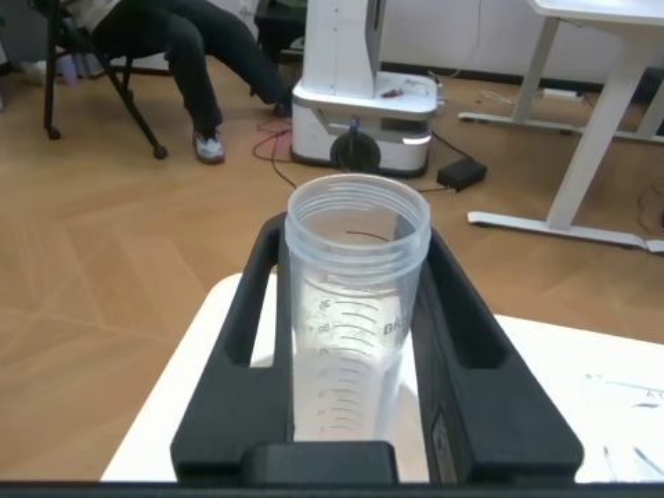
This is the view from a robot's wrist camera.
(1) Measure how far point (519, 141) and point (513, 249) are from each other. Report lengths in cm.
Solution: 89.2 centimeters.
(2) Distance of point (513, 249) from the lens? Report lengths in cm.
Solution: 152.4 centimeters.
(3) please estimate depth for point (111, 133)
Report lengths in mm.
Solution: 2019 millimeters.
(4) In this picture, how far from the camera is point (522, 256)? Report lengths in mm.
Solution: 1500 millimeters.
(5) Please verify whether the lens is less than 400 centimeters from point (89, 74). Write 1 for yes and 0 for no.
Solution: 1
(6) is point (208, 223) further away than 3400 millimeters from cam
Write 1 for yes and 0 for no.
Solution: 0
